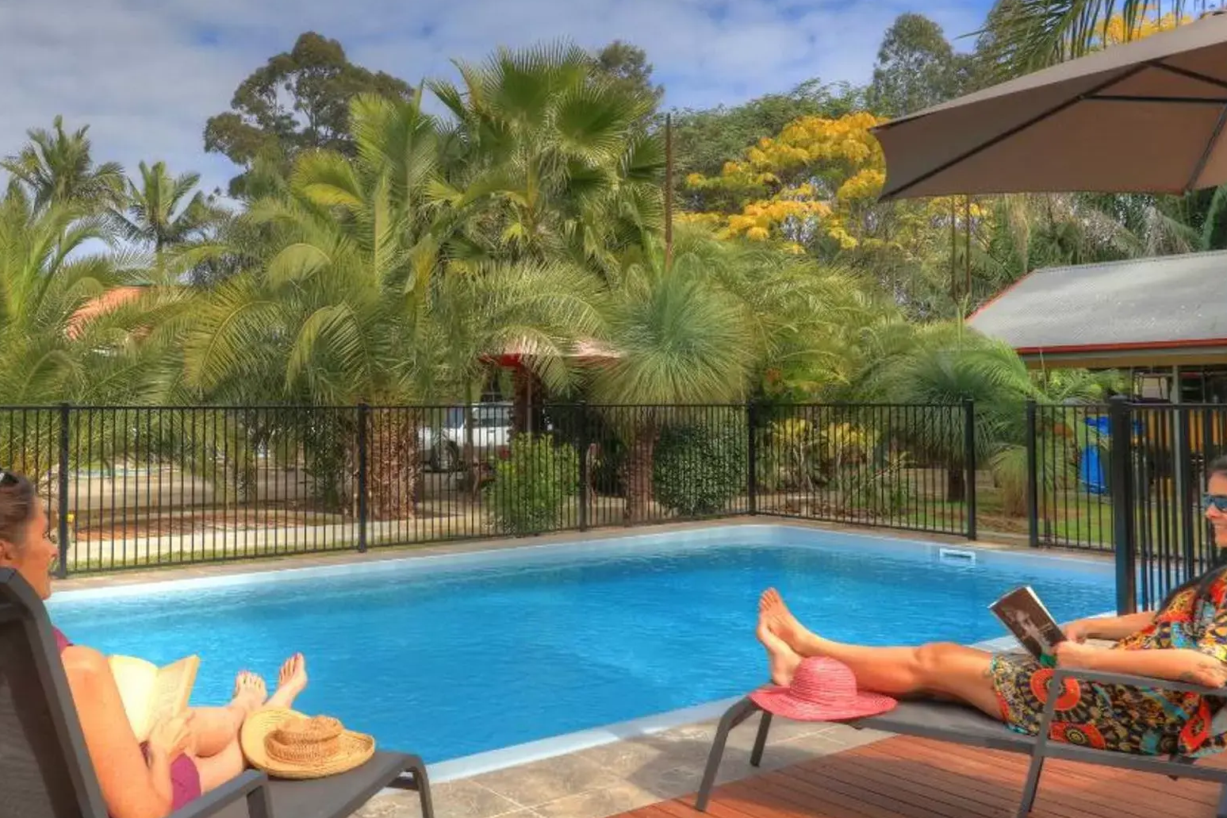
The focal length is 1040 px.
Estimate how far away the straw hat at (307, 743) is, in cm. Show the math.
Edges: (240, 730), (372, 757)
Actual span ≈ 35.1 cm
Span in pixels = √((372 − 240)² + (757 − 730)²) = 135 px
Depth = focal length × actual span ÷ span in pixels = 1040 × 35.1 ÷ 135 = 270.4 cm
